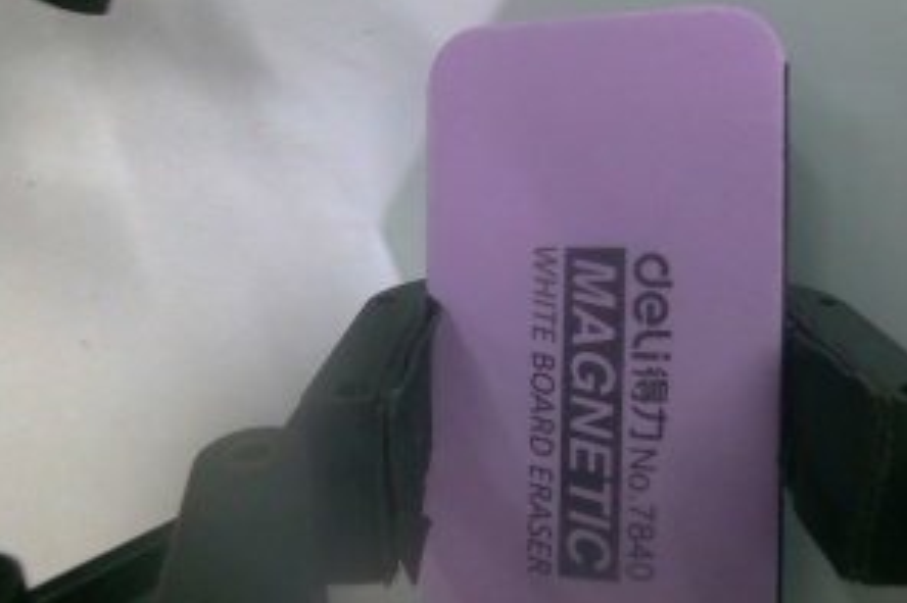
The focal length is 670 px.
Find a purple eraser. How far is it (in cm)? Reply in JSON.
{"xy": [605, 255], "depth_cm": 8.1}
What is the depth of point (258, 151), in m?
0.217
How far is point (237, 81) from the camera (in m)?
0.236
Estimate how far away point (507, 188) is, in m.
0.084
